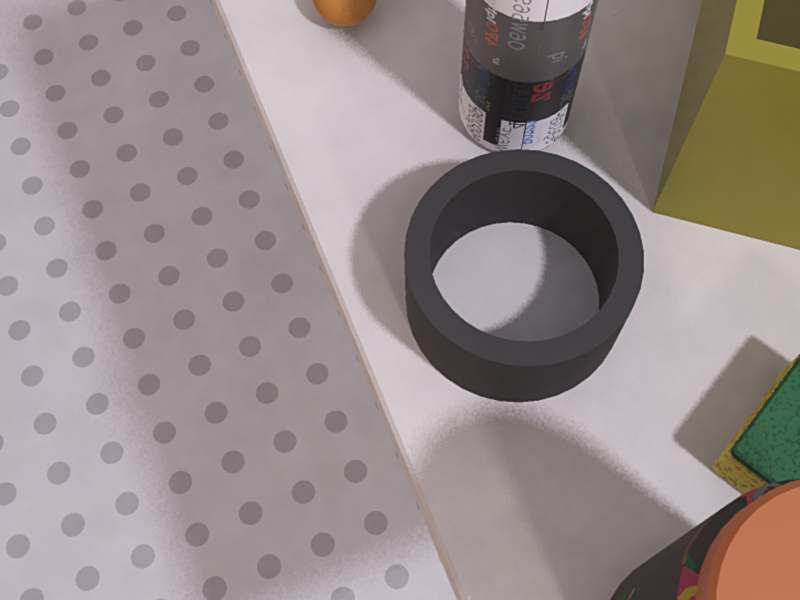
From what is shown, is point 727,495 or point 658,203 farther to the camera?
point 658,203

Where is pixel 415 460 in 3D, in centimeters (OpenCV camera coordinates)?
(0.6, 6.7, 42.3)

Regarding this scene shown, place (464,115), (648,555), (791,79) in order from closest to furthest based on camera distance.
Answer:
(791,79) < (648,555) < (464,115)

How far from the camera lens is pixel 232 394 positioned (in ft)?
3.609

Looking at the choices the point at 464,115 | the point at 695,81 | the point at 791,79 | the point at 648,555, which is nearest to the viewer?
the point at 791,79

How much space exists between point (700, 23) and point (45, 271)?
877 mm

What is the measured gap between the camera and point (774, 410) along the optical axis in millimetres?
395

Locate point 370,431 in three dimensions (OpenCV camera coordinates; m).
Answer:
(-0.032, 0.141, 1.082)

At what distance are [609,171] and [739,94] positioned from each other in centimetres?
10.7

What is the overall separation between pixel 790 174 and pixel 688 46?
121 millimetres

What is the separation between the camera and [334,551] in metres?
1.034

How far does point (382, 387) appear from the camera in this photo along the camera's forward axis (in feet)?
1.430

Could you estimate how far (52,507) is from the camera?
3.465 feet

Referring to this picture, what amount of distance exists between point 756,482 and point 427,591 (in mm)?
669

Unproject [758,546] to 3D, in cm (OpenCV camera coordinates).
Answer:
(9.2, 6.3, 25.9)

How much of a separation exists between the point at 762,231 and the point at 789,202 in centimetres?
2.9

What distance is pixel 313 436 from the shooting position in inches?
42.54

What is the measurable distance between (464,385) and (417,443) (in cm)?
3.2

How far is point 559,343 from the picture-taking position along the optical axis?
391mm

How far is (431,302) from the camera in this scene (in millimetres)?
399

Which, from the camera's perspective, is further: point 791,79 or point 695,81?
point 695,81

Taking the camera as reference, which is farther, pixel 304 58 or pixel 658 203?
pixel 304 58

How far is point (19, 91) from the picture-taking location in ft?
4.120
